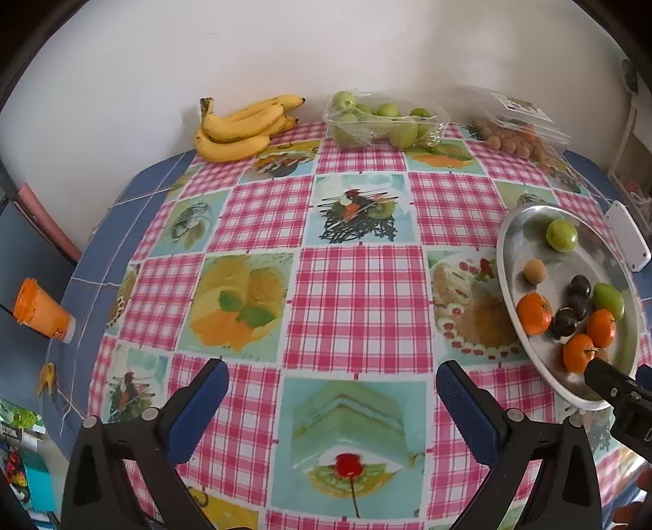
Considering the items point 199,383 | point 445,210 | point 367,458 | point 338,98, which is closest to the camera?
point 199,383

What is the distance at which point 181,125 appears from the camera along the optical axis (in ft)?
1.375

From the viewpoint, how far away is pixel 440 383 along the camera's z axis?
9.8cm

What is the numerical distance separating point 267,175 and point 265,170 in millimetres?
17

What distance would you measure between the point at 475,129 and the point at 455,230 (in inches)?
11.94

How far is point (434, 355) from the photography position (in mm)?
184

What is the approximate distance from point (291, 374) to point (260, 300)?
7.9 cm

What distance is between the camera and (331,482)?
0.144 m

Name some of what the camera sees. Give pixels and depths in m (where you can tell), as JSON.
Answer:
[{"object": "orange cup", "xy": [41, 310]}, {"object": "tray", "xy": [509, 245], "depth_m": 0.205}]

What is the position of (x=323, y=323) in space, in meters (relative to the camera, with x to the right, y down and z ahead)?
(-0.006, 0.031, 0.213)

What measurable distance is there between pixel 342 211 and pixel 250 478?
0.283 metres

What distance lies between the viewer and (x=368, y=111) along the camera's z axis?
34.9cm

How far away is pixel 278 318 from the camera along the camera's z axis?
22.1 centimetres

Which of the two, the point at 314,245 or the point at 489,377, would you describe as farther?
the point at 314,245

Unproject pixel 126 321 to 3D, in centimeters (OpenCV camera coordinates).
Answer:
(-27.2, 4.6, 24.9)

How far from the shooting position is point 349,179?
0.984 feet

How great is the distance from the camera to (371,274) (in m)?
0.230

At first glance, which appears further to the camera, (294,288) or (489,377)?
(294,288)
